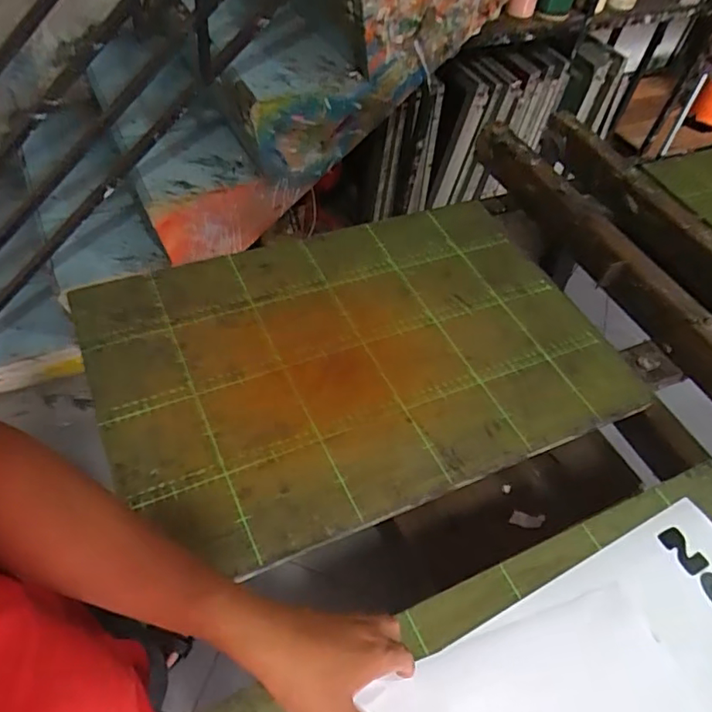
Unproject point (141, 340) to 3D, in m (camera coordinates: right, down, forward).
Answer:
(-0.245, -0.017, 0.624)

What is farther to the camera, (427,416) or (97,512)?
(427,416)

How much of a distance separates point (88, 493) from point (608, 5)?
2065 mm

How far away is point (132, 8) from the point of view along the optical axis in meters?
1.214

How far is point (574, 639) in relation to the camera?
0.473 metres

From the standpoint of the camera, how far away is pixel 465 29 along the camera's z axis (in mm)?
1389

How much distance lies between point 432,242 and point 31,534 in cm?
61.4

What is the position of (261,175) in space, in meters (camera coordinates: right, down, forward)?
(-0.247, -0.465, 1.447)

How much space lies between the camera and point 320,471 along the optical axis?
1.788ft

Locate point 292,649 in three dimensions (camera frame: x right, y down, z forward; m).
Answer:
(-0.042, 0.191, 0.350)

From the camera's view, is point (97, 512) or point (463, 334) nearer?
point (97, 512)

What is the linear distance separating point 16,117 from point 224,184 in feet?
3.012

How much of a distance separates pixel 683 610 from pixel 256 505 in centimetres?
40.4

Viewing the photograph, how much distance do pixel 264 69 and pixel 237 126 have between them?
161mm

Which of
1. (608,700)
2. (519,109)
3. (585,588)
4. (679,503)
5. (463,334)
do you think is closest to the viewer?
(608,700)

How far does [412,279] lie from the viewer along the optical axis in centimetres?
72.6

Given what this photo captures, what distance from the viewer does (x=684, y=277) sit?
799 millimetres

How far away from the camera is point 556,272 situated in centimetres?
111.2

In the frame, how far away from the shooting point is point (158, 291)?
685 millimetres

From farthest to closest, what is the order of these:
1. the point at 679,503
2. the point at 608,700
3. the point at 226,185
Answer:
the point at 226,185 → the point at 679,503 → the point at 608,700

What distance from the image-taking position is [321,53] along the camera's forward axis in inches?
58.25

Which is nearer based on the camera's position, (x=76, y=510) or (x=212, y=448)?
(x=76, y=510)

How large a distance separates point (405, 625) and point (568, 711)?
5.62 inches
